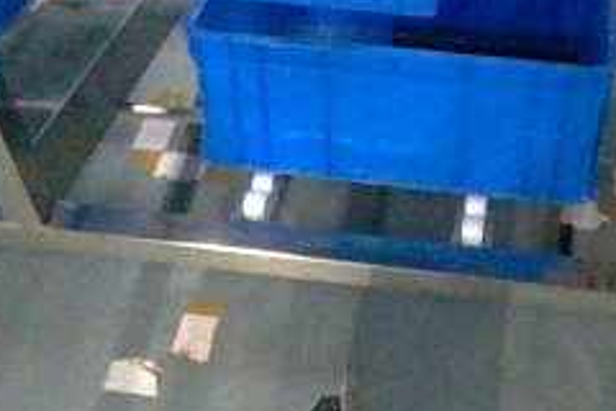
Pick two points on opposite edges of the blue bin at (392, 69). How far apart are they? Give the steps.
Real size ≈ 40.8 cm
Edge pixels: (191, 47), (609, 93)
Size in pixels = √((609 - 191)² + (93 - 47)²) = 421 px
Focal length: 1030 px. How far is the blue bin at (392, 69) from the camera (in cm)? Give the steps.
Distance = focal length × real size / size in pixels = 1030 × 40.8 / 421 = 99.8 cm
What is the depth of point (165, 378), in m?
1.23
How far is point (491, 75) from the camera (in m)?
0.98
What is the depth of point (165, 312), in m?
1.29
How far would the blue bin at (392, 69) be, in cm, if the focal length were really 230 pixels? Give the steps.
Distance = focal length × real size / size in pixels = 230 × 40.8 / 421 = 22.3 cm
